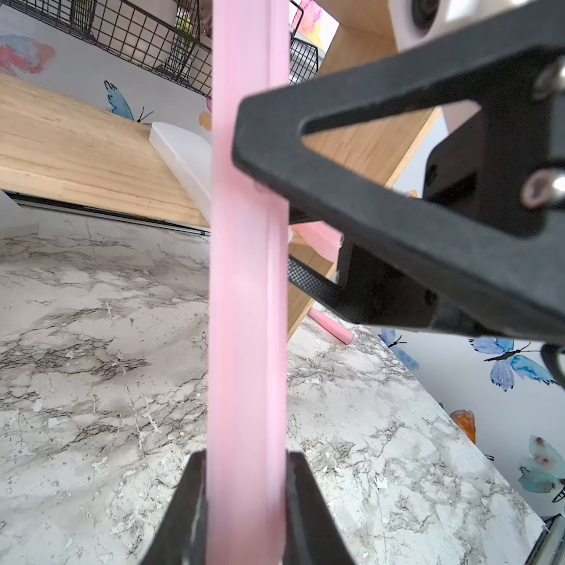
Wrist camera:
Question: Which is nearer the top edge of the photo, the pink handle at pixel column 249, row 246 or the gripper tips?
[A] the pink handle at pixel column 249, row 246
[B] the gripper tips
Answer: A

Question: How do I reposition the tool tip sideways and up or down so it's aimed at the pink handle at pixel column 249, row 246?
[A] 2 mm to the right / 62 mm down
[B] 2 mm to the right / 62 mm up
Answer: B

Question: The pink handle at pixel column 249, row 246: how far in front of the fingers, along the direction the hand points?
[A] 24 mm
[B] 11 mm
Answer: B

